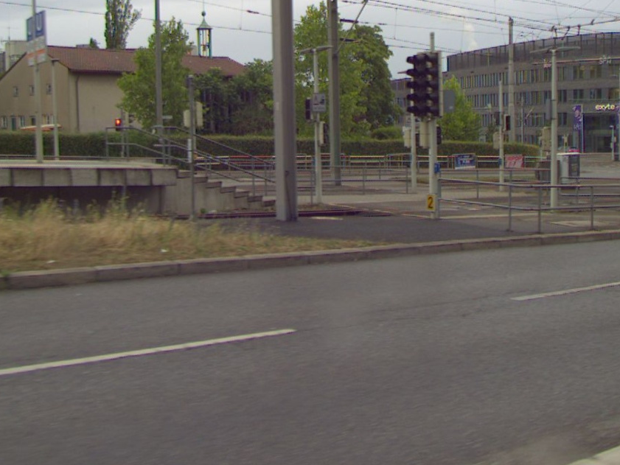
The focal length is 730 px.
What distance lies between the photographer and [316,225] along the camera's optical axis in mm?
12909

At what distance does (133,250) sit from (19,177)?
611 cm

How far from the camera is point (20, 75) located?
173 feet

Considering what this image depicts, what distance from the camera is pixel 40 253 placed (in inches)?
358

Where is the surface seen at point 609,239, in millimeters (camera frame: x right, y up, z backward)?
(5741, -100, -14293)

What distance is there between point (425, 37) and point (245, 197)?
594cm

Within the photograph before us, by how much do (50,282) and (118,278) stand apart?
81cm

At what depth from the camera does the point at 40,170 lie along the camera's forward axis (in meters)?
14.7

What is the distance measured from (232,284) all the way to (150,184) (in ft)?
29.2

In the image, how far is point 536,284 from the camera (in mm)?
9024

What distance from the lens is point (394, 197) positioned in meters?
20.7

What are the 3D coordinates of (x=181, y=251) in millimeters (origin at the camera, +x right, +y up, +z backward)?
(-1755, -241, -9896)

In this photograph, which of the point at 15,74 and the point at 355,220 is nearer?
the point at 355,220

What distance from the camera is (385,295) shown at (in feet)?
26.8

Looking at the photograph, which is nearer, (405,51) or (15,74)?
(405,51)

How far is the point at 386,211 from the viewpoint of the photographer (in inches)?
636

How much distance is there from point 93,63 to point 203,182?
1439 inches

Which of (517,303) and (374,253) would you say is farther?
(374,253)

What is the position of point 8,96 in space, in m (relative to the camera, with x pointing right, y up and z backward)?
(-23.14, 9.95, -54.07)

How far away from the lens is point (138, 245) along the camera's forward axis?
9.95 m

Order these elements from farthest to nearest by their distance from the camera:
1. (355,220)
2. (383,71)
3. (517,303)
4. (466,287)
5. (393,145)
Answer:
1. (383,71)
2. (393,145)
3. (355,220)
4. (466,287)
5. (517,303)

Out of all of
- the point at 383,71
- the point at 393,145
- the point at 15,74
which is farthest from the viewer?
the point at 383,71

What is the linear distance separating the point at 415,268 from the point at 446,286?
137 cm
